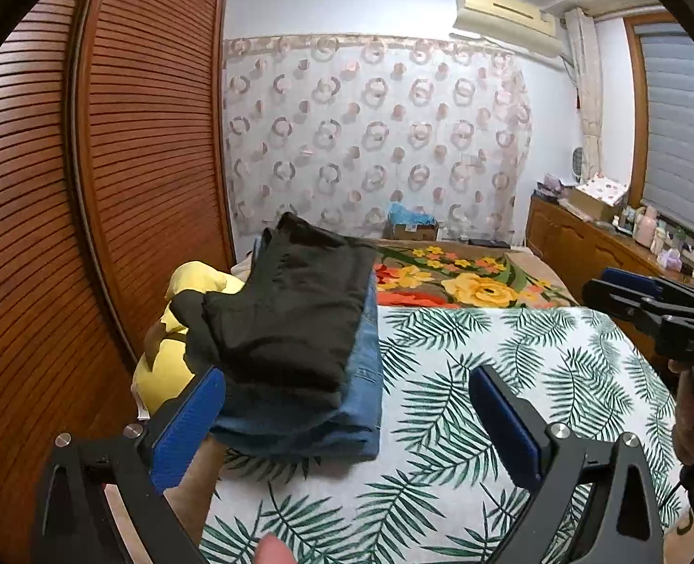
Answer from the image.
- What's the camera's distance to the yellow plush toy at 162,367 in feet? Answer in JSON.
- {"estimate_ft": 1.3}
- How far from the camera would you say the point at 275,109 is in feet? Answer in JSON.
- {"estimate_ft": 5.7}
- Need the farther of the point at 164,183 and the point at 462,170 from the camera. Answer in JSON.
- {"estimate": "point at 462,170"}
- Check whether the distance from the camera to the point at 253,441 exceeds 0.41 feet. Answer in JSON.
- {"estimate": true}
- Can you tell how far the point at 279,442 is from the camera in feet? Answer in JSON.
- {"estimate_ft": 0.7}
